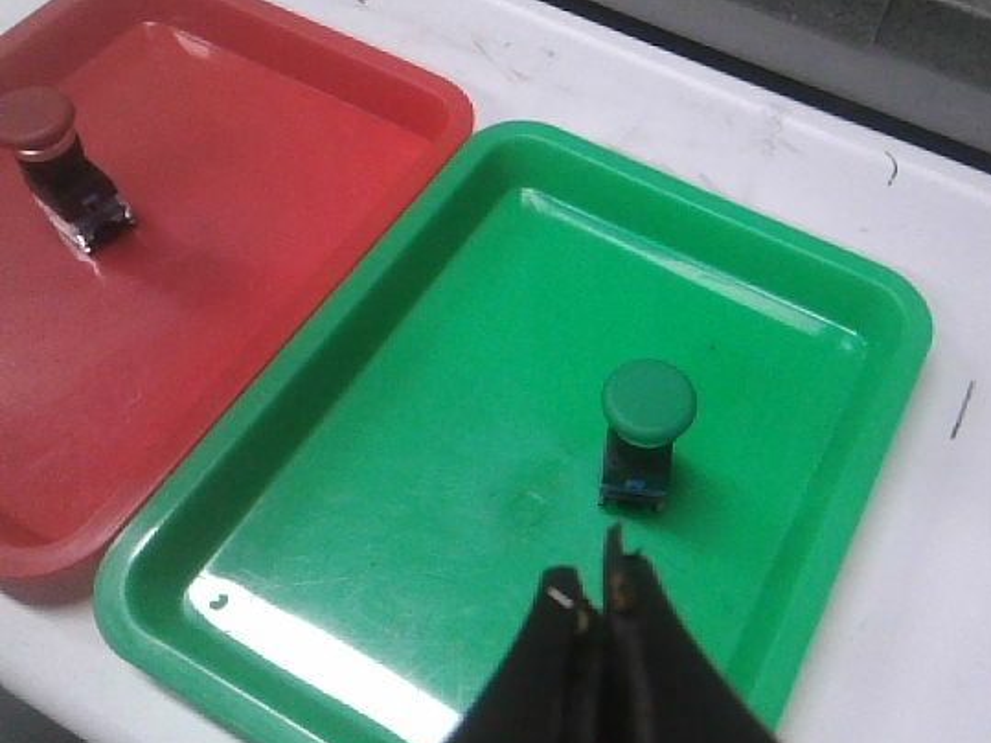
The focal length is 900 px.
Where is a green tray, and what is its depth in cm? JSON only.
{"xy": [328, 574], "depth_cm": 38.4}
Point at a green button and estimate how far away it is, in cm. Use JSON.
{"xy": [648, 398], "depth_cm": 35.5}
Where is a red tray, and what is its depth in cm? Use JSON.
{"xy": [267, 142], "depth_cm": 51.2}
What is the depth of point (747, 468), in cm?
42.5
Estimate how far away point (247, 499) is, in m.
0.40
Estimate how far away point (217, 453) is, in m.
0.38
